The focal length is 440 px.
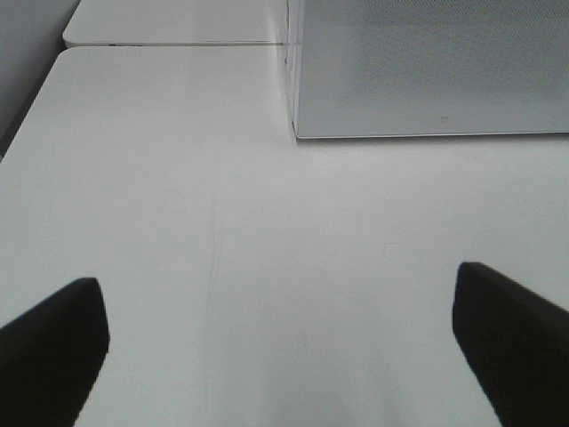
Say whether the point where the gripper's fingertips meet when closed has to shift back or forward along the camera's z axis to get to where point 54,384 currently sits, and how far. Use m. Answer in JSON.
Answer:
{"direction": "back", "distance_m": 0.025}

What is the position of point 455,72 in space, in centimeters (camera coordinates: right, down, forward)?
(18.2, -12.8, 46.5)

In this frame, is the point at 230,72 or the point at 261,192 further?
the point at 230,72

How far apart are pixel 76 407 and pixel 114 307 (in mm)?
307

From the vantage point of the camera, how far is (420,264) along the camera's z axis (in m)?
0.420

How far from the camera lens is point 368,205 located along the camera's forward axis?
1.534 feet

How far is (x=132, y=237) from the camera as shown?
1.452 feet

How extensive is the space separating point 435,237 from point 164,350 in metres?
0.275

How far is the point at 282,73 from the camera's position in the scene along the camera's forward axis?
641mm

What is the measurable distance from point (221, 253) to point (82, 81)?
370mm

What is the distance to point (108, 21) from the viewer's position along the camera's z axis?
74.1 cm

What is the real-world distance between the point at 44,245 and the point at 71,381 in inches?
15.13

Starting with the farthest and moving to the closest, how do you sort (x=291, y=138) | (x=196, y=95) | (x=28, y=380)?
(x=196, y=95), (x=291, y=138), (x=28, y=380)

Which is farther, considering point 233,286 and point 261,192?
point 261,192

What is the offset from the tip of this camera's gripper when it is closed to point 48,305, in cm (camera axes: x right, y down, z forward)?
(-5.3, -0.7, -2.1)

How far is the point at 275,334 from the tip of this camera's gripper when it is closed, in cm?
26.8

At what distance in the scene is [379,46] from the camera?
0.438 m

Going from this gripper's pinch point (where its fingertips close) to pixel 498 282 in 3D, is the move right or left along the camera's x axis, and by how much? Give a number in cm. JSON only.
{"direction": "right", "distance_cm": 5.1}

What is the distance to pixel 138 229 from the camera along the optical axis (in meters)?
0.450

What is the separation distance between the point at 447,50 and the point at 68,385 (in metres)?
0.447

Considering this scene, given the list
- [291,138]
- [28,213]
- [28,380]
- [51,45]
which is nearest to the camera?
[28,380]

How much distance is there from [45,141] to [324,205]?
0.350 meters

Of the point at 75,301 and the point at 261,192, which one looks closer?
the point at 75,301

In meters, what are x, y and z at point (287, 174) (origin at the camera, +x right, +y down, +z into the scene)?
(0.005, -0.022, 0.502)

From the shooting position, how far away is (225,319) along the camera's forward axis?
1.256 feet

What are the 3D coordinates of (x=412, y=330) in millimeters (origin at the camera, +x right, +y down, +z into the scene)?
(111, 116, 376)

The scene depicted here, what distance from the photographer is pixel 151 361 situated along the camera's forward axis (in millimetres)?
359
